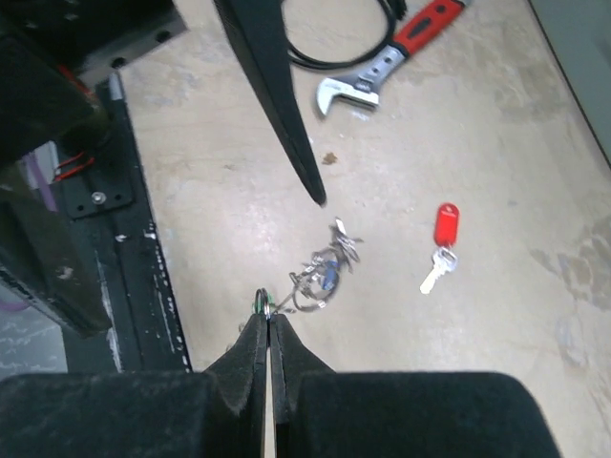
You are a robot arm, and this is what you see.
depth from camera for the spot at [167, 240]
42.7 cm
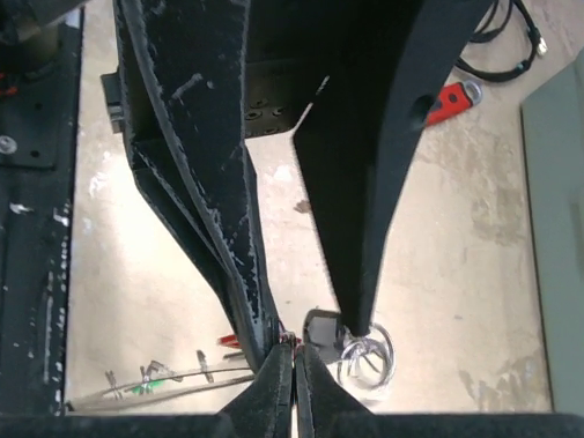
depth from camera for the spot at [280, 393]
10.4 cm
